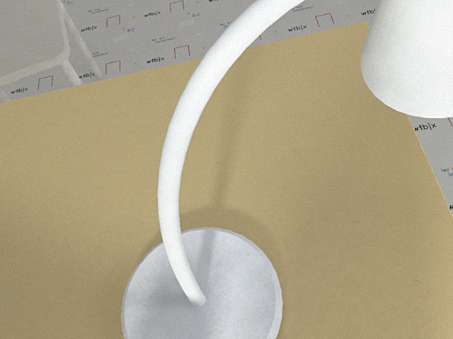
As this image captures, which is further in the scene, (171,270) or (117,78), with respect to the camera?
(117,78)

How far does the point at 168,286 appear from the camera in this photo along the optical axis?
1.433 ft

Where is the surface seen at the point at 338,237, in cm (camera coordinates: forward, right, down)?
(45.3, 10.8, 6.6)

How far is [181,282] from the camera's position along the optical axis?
36.8 cm

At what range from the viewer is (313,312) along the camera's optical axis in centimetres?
42.0

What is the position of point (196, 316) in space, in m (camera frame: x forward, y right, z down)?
(0.417, -0.027, 0.132)

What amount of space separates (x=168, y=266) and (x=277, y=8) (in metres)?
0.302

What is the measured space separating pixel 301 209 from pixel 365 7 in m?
1.659

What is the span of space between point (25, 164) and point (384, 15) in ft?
1.505

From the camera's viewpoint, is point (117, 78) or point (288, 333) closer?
point (288, 333)

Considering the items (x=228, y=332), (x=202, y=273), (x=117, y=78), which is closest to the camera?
(x=228, y=332)

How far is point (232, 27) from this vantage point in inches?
8.27

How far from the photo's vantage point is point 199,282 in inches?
17.07

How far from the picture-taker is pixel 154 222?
497 mm

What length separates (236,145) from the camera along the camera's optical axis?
1.745 ft

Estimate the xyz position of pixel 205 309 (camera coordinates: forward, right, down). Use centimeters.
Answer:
(41.9, -1.9, 12.6)

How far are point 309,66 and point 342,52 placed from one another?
45 millimetres

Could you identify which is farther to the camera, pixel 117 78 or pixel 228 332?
pixel 117 78

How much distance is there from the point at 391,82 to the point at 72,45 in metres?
2.024

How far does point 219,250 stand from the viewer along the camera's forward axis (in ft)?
1.468

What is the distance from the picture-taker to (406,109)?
0.976 ft

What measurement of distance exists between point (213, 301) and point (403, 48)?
269 mm

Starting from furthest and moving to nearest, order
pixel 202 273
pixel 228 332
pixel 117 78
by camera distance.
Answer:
pixel 117 78 > pixel 202 273 > pixel 228 332
